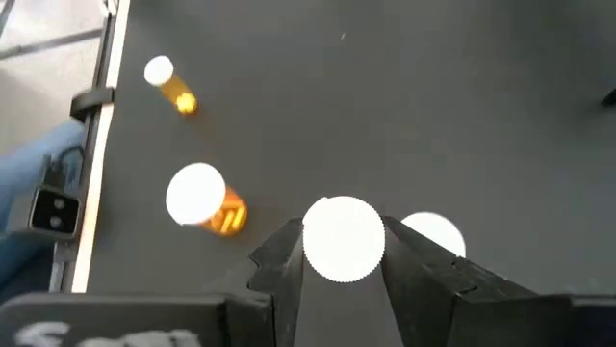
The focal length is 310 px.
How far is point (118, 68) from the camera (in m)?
0.397
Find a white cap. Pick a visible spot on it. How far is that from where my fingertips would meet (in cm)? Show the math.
Where the fingertips would meet: pixel (339, 227), depth ≈ 10.9 cm
White cap: pixel (343, 223), depth ≈ 9.8 cm
Forward = object depth − fingertip depth = 9.8 − 10.9 = -1.1 cm
Right of the fingertips ≈ 0.0 cm
Down from the fingertips ≈ -0.3 cm
Straight-line distance = √(forward² + right² + down²) = √((-1.1)² + 0.0² + (-0.3)²) = 1.1 cm
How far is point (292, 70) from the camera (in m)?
0.348
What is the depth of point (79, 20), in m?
1.822
